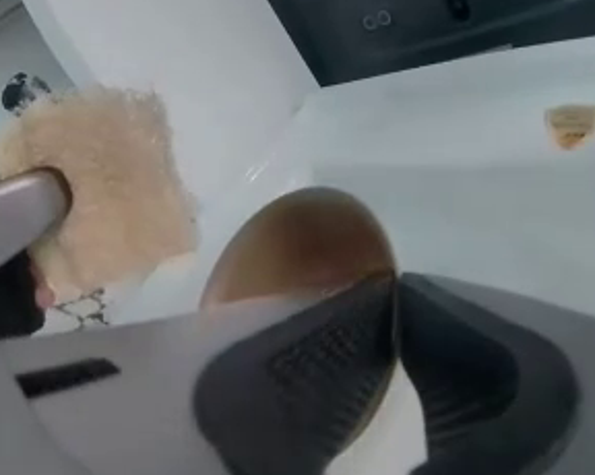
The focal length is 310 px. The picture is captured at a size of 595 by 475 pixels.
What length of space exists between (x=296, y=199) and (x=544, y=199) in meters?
0.160

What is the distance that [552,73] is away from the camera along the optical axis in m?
0.153

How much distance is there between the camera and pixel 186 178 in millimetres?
363

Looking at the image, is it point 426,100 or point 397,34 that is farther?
point 397,34

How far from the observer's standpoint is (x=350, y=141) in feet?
0.985

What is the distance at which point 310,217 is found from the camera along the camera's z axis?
0.489ft

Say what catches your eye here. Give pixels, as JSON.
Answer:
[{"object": "sponge", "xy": [98, 188]}, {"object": "bowl", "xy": [302, 242]}]

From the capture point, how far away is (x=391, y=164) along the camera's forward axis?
9.79 inches

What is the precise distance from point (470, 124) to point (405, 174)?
2.62 inches

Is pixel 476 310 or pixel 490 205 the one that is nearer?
pixel 476 310

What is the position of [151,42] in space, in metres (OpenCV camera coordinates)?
(-0.172, -0.192, 0.300)

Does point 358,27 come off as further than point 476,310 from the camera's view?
Yes

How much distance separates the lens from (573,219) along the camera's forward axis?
0.156 metres

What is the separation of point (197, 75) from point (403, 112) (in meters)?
0.242

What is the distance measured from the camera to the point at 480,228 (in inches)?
8.12

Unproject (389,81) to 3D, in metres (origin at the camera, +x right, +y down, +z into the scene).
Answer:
(0.090, -0.159, 0.285)

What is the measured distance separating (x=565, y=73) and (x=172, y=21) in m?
0.399

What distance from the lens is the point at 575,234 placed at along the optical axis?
156 millimetres
